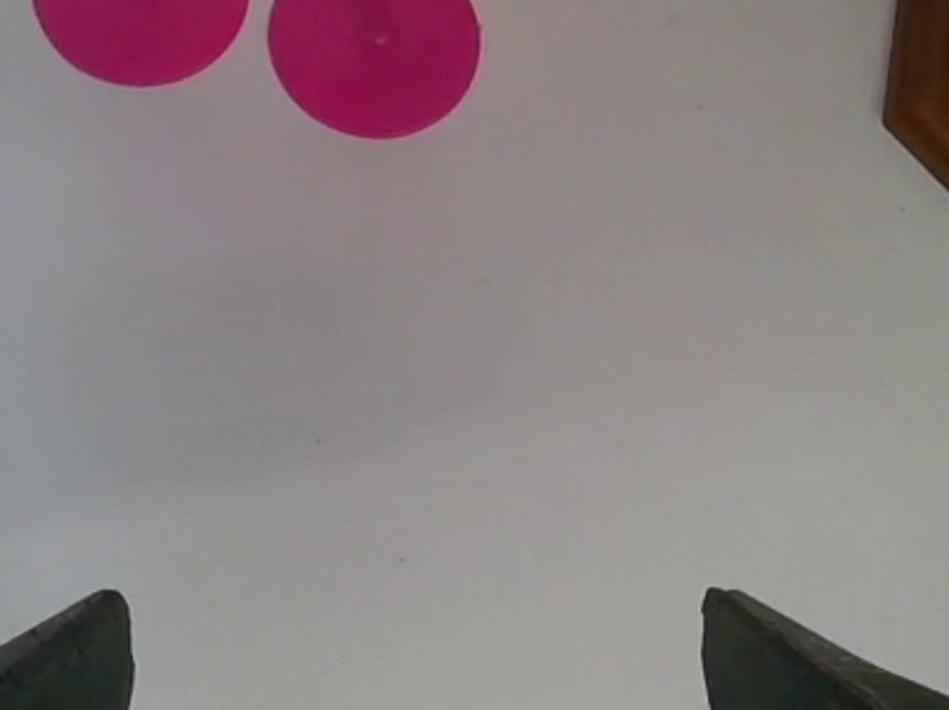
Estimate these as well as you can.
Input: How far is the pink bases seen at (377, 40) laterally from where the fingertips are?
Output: left: 15 millimeters
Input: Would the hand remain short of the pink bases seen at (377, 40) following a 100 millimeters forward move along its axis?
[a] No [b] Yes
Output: b
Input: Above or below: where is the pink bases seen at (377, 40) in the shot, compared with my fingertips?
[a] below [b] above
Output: b
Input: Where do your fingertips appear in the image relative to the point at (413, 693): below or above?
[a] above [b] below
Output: a
